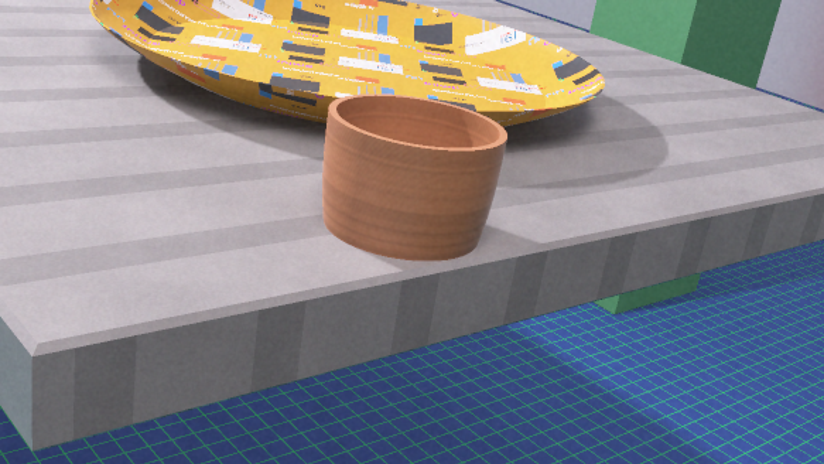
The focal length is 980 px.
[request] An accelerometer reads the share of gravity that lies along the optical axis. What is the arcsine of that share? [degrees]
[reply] 22
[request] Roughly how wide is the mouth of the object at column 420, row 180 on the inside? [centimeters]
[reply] 5.3
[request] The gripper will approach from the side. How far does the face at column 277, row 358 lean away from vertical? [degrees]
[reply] 0
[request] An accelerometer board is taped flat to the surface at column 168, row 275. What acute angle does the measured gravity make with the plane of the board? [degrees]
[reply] 90
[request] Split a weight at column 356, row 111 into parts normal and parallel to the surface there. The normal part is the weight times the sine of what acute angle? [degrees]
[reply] 0
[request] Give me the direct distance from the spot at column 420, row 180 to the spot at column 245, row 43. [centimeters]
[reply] 25.5
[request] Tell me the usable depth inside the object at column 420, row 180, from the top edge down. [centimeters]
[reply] 3.5
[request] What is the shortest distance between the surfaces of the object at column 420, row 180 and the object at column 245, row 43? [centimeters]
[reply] 4.3
